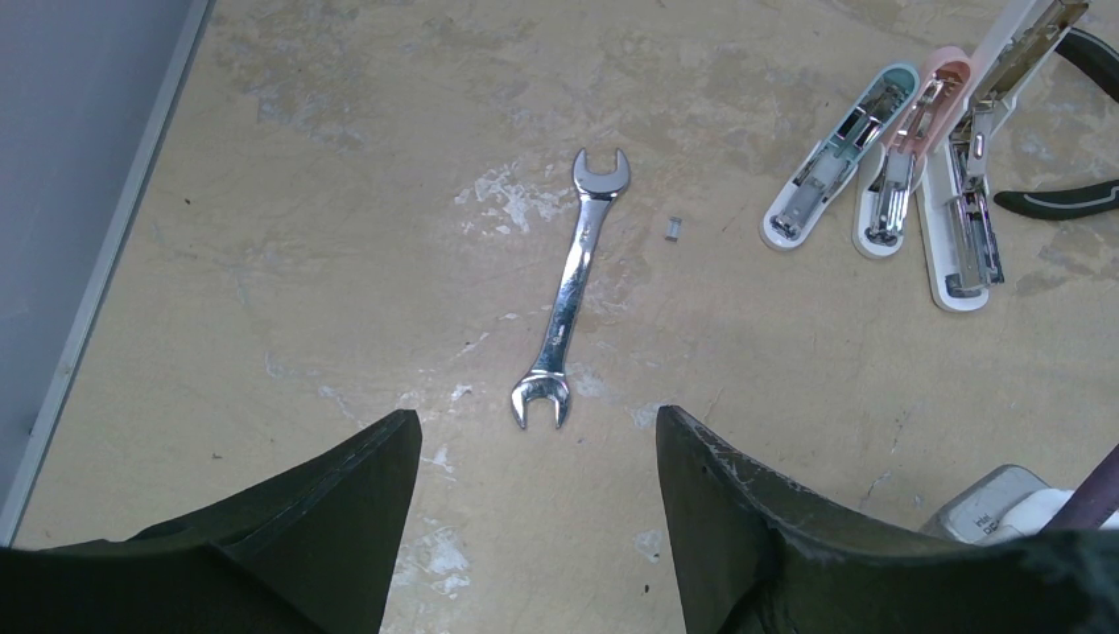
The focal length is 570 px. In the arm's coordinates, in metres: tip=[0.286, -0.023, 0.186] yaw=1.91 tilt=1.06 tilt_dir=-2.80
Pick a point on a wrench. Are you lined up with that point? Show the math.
Wrench: at (599, 188)
Spot straight below the gripper: (550, 436)
Error right in the image: about 0.028 m
Error up in the image: about 0.146 m
Image right, in the arm's axes = (cos(yaw), sin(yaw)) = (cos(1.91), sin(1.91)) = (-0.333, 0.943)
Image up, in the arm's axes = (-sin(yaw), cos(yaw)) = (-0.943, -0.333)
Move = error right * image right + error up * image up = 0.028 * (-0.333, 0.943) + 0.146 * (-0.943, -0.333) = (-0.147, -0.022) m
New position = tip + move = (0.286, -0.023) + (-0.147, -0.022) = (0.139, -0.045) m
Length of the move = sqrt((-0.147)^2 + (-0.022)^2) = 0.149 m
Lined up (within 0.02 m)? 0.149 >= 0.02, so no
